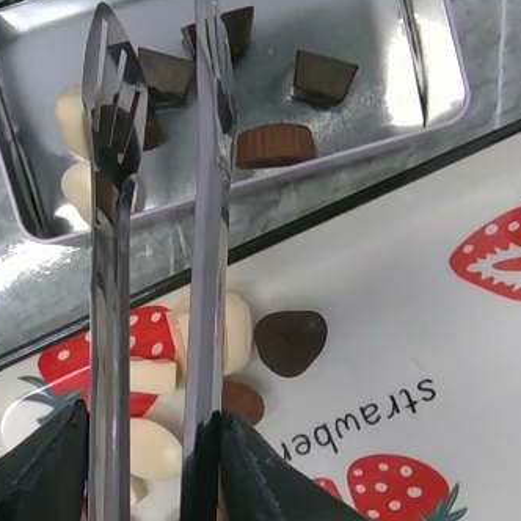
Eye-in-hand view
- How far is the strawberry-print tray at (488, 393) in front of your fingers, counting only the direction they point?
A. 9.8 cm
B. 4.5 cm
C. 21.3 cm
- A
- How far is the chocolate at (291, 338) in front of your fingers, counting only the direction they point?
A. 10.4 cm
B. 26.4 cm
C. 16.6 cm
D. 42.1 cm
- A
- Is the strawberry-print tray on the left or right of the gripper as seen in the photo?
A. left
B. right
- B
